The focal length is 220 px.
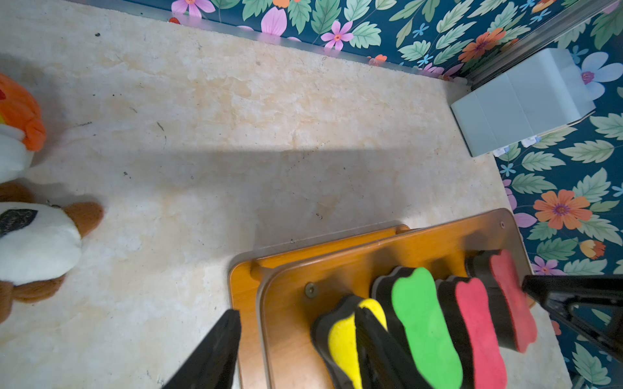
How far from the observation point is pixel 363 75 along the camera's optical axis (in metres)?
0.425

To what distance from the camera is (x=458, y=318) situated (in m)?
0.151

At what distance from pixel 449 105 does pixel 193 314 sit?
0.662 m

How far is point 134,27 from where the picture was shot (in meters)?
0.264

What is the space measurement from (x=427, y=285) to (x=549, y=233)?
2.228ft

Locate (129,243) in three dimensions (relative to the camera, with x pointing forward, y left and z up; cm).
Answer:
(21.4, 16.9, -4.4)

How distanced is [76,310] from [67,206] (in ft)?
0.282

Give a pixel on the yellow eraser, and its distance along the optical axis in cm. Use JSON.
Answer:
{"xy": [339, 340], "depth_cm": 10.8}

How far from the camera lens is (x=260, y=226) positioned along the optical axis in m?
0.272

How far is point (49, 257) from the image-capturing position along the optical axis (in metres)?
0.168

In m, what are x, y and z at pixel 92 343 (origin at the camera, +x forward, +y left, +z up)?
(0.188, 0.181, -0.121)

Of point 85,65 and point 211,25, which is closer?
point 85,65

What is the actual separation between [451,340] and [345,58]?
17.88 inches

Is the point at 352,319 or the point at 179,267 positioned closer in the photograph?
the point at 352,319

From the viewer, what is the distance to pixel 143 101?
0.817 ft

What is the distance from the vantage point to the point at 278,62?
343 mm

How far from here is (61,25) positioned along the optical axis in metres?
0.233

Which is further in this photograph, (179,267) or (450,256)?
(179,267)
